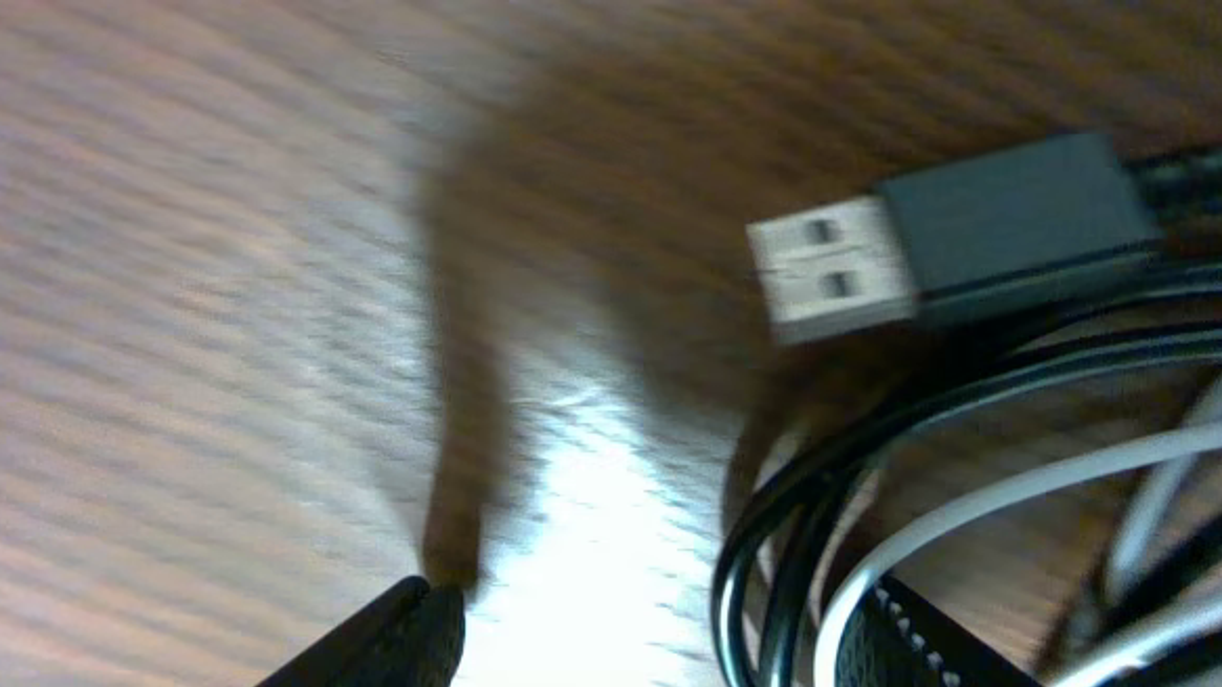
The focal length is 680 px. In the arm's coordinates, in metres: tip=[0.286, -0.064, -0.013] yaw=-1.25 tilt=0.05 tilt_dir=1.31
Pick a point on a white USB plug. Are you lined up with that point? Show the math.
White USB plug: pixel (837, 281)
Going straight down, the gripper lands at: (643, 606)
Error right in the picture: about 0.018 m
Error up in the picture: about 0.053 m
Picture right, in the arm's axes = (cos(yaw), sin(yaw)) = (cos(-1.25), sin(-1.25)) = (0.315, -0.949)
Picture up, in the arm's axes = (-sin(yaw), cos(yaw)) = (0.949, 0.315)
Move = error right * picture right + error up * picture up = 0.018 * (0.315, -0.949) + 0.053 * (0.949, 0.315) = (0.056, 0.000) m
New position = tip + move = (0.286, -0.064) + (0.056, 0.000) = (0.342, -0.064) m
Length of the move = sqrt(0.056^2 + 0.000^2) = 0.056 m
Lined up (within 0.02 m)? 0.056 >= 0.02, so no
